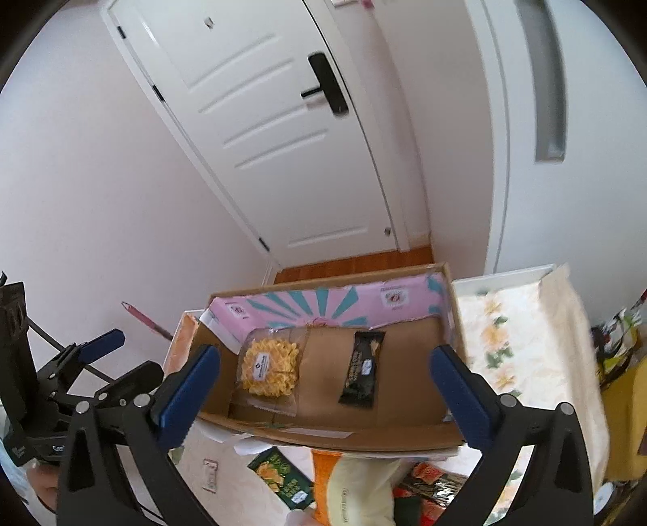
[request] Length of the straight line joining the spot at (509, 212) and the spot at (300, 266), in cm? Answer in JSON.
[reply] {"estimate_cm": 140.9}
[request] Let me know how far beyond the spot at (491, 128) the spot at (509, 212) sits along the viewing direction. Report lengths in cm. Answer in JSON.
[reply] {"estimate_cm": 6.3}
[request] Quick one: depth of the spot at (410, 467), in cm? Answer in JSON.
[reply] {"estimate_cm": 19.5}
